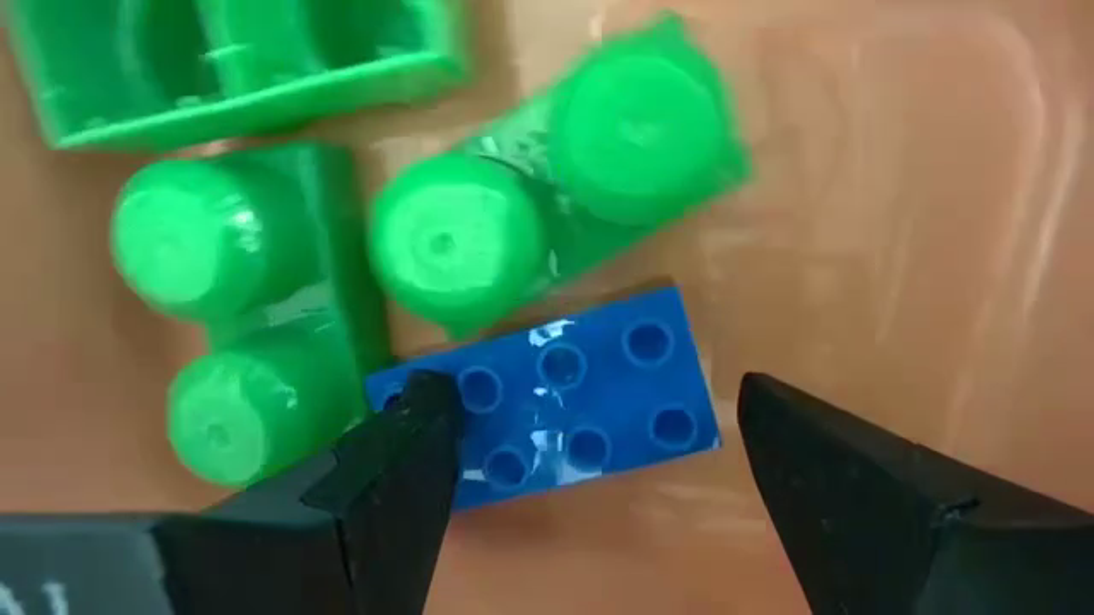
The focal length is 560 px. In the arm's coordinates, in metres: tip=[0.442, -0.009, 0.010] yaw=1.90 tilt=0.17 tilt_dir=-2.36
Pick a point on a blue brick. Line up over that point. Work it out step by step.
Blue brick: at (597, 369)
Spot straight below the gripper: (603, 409)
Error right in the picture ≈ -0.002 m
Error up in the picture ≈ 0.012 m
Picture right, in the arm's axes = (cos(yaw), sin(yaw)) = (cos(1.90), sin(1.90)) = (-0.323, 0.946)
Picture up, in the arm's axes = (-sin(yaw), cos(yaw)) = (-0.946, -0.323)
Move = error right * picture right + error up * picture up = -0.002 * (-0.323, 0.946) + 0.012 * (-0.946, -0.323) = (-0.011, -0.006) m
Goal = tip + move = (0.442, -0.009) + (-0.011, -0.006) = (0.431, -0.015) m
Distance to move = sqrt((-0.011)^2 + (-0.006)^2) = 0.013 m
Lined up before moving (within 0.02 m)? 0.013 < 0.02, so yes
